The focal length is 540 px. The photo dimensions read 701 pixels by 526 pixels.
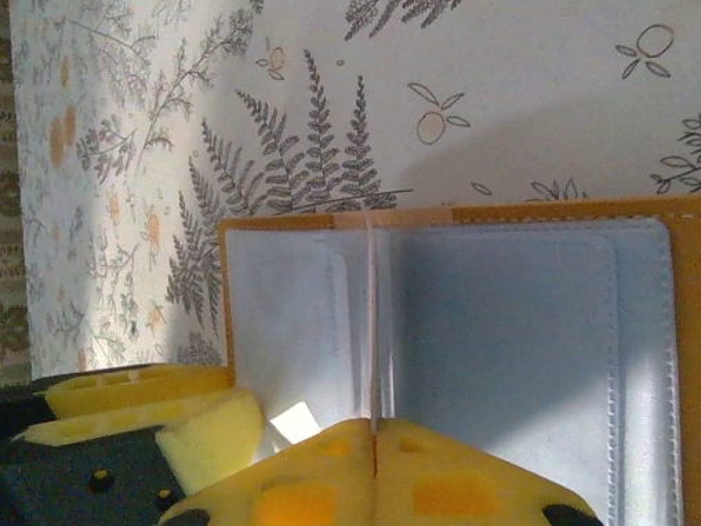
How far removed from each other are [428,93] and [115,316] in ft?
0.84

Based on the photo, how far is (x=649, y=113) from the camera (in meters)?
0.09

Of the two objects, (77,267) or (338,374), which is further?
(77,267)

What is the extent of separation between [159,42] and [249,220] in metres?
0.12

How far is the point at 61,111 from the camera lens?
385 millimetres

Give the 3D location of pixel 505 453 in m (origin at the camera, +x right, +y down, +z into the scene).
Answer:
(0.032, 0.039, 0.112)

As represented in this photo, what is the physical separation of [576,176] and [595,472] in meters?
0.06

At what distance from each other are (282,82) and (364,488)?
0.460 feet

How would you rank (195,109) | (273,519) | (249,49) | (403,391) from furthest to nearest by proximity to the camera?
(195,109) > (249,49) > (403,391) > (273,519)

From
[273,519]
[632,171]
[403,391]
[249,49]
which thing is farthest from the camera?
[249,49]

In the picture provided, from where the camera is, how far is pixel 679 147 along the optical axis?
3.48 inches

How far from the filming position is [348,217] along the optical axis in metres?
0.15

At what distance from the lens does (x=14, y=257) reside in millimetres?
570

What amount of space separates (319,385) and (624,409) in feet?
0.27

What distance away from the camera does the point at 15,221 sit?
57.1cm

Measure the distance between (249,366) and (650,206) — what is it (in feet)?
0.43

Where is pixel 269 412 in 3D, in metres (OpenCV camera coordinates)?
(-0.026, 0.047, 0.174)

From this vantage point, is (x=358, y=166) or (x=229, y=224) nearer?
(x=358, y=166)

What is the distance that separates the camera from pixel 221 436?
158 mm

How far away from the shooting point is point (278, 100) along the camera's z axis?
7.03 inches

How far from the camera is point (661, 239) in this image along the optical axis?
0.279 ft

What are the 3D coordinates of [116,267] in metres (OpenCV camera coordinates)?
(-0.134, 0.002, 0.313)

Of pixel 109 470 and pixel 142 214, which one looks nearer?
pixel 109 470
